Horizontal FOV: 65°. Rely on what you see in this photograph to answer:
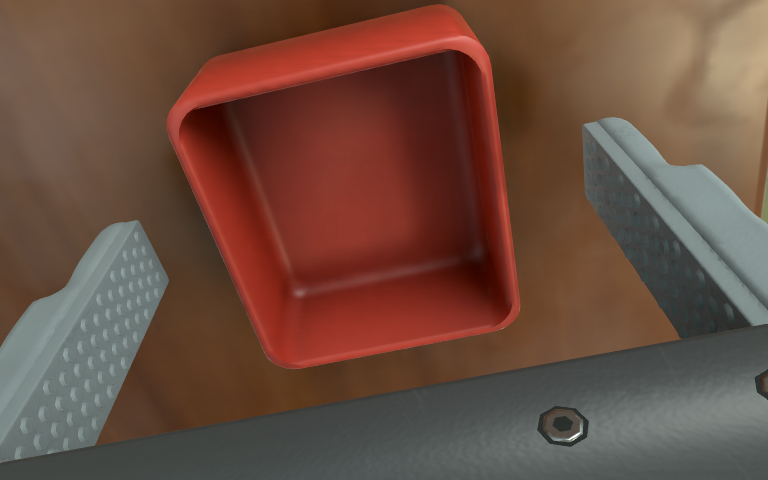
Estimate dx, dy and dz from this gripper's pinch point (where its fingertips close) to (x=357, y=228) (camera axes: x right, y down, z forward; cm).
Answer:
(-0.2, 0.5, 2.7)

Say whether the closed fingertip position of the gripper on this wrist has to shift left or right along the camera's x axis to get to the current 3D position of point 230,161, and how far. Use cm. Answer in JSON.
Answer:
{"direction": "left", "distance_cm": 3.5}

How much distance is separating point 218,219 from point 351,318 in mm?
53

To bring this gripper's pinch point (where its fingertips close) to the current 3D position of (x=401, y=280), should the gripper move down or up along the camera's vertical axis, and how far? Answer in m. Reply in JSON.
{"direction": "down", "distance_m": 0.021}

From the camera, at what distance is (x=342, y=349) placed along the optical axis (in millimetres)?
165

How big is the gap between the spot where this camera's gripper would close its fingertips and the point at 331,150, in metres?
0.023

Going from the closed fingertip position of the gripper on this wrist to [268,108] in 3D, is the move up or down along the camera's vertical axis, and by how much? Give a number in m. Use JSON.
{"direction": "up", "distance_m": 0.026}

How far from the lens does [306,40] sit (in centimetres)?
14.3

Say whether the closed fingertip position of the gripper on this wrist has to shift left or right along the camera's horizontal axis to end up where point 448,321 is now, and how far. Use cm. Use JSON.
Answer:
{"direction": "right", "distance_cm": 2.3}

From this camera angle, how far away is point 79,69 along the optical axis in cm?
15.4

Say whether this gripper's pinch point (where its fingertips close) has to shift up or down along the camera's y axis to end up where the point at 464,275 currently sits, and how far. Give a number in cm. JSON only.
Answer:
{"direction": "down", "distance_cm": 1.9}

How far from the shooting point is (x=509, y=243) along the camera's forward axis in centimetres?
14.6

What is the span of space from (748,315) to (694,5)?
103 millimetres

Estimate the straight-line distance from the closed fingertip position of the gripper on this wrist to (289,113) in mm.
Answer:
33

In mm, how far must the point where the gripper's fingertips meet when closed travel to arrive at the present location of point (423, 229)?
34

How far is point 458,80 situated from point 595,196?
4.6 cm

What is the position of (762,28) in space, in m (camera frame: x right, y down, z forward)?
(0.098, -0.055, 0.156)

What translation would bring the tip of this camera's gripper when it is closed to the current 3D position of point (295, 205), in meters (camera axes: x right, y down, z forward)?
(-0.020, -0.002, 0.022)

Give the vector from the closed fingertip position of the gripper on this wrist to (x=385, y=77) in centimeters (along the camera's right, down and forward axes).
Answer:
(0.6, -3.4, 0.3)

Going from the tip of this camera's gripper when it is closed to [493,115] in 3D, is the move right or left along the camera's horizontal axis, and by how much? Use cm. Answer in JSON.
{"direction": "right", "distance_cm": 2.9}
